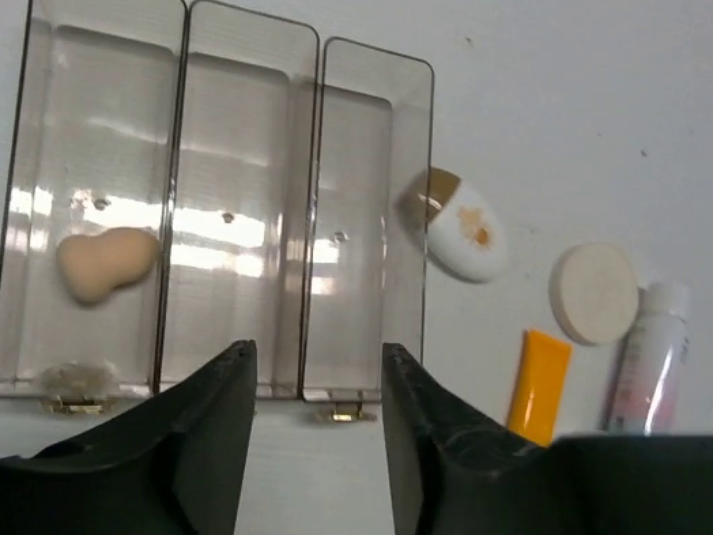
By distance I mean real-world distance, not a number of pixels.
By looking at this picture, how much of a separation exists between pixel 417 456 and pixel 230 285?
29.3 centimetres

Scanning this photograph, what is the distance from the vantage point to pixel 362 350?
384 mm

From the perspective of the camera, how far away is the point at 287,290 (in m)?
0.367

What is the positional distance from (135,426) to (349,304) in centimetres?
30.3

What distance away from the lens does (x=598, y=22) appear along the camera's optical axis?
518 mm

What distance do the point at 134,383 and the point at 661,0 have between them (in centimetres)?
60.7

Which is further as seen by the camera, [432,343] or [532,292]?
[532,292]

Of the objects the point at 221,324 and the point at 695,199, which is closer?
the point at 221,324

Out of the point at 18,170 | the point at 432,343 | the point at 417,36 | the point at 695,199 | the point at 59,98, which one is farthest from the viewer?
the point at 695,199

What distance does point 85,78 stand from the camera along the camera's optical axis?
33.4 centimetres

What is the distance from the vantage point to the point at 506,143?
45.9 centimetres

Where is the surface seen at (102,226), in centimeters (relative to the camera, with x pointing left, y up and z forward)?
(15.8, 2.5, 32.8)

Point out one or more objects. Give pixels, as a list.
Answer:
- clear boxes [244,125]

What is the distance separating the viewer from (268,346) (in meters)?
0.359

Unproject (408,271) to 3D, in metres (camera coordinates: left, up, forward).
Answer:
(-0.035, -0.003, 0.365)

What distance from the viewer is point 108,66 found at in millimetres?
341

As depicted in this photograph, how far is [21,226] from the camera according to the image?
302mm

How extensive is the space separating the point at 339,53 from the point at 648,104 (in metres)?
0.342
